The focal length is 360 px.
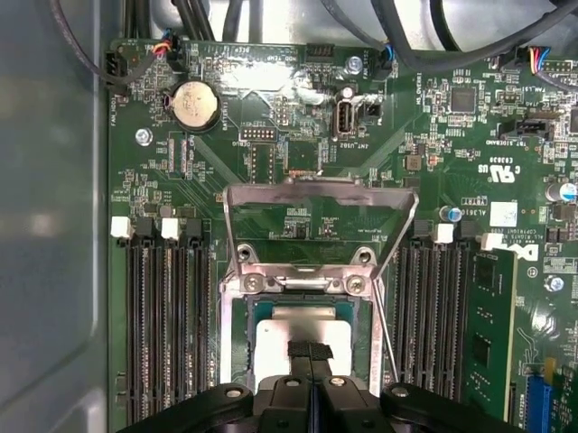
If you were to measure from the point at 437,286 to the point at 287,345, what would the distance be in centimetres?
7.5

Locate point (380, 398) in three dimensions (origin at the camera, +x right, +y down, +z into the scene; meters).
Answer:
(0.026, 0.051, 0.102)

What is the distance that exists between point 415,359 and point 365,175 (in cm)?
9.1

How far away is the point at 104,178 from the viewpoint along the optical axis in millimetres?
161

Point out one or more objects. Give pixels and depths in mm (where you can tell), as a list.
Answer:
- hinged metal bracket (321, 186)
- cpu (271, 342): 161 mm

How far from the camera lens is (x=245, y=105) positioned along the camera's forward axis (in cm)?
16.4

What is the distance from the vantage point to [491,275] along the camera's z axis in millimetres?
149

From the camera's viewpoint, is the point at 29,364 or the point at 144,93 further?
the point at 144,93

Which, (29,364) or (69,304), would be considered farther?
(69,304)

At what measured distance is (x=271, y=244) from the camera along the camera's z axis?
167mm

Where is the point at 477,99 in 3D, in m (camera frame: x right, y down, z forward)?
(0.089, -0.057, 0.167)

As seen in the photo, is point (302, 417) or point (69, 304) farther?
point (69, 304)

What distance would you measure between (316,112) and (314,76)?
0.017m

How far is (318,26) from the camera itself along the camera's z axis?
0.176 meters

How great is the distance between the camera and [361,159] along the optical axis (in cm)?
16.7

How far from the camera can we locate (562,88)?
0.506ft

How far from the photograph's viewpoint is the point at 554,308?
17.3 centimetres

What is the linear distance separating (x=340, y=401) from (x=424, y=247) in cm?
8.9
